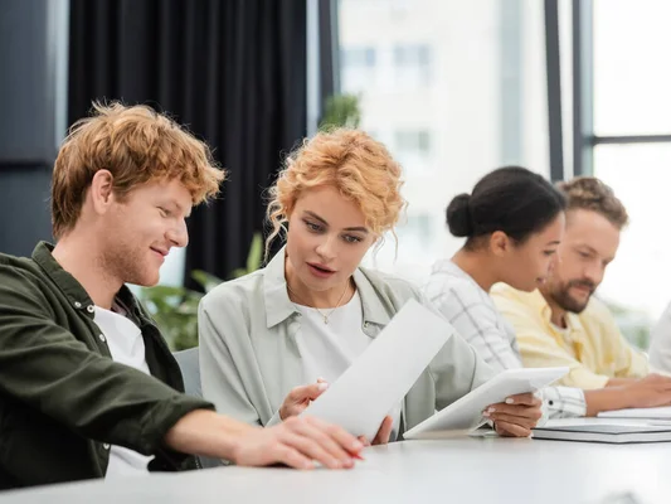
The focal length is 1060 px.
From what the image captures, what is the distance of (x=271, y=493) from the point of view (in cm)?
121

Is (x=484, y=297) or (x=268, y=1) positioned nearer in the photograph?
(x=484, y=297)

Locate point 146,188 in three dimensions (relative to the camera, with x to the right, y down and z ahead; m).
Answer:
(-0.35, -0.12, 1.96)

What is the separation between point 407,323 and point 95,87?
454cm

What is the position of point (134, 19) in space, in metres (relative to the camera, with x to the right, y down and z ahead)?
(-1.11, -1.28, 5.84)

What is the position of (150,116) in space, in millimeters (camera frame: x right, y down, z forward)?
(-360, -263, 2063)

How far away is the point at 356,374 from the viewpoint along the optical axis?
5.08 feet

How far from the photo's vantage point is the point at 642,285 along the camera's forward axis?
5442 mm

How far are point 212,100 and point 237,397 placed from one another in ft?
12.7

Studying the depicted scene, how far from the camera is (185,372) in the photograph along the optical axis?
2.19m

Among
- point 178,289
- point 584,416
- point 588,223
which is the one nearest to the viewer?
point 584,416

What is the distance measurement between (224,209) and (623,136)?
2159 mm

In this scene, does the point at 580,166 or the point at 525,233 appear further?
the point at 580,166

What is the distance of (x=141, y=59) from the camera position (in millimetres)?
5868

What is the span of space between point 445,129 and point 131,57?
1.76m

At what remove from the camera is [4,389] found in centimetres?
156

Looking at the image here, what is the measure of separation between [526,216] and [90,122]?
4.74 feet

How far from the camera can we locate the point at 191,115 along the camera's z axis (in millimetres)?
5818

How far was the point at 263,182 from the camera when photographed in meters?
5.80

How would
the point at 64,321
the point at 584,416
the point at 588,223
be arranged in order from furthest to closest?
the point at 588,223
the point at 584,416
the point at 64,321

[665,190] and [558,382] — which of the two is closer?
[558,382]

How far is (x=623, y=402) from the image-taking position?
2.79 m

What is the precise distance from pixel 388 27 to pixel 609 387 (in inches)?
138
